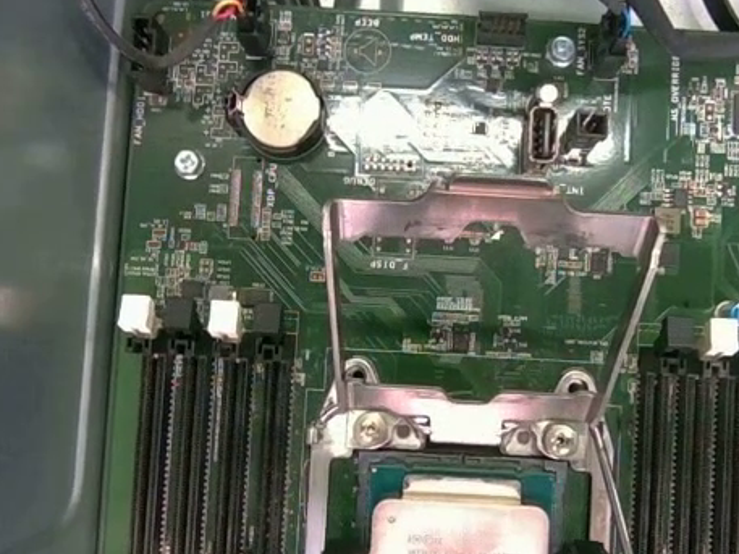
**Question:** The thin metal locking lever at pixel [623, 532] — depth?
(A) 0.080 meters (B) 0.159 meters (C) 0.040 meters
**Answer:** B

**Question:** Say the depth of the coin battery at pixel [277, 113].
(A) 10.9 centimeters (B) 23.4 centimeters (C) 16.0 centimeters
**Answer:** C

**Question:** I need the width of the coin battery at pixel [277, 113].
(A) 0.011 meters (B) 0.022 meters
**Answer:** B

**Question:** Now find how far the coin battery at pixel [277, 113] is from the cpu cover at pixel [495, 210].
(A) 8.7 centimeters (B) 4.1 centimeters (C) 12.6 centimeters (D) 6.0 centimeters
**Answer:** D

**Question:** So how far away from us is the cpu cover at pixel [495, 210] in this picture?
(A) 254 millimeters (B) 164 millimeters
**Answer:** B

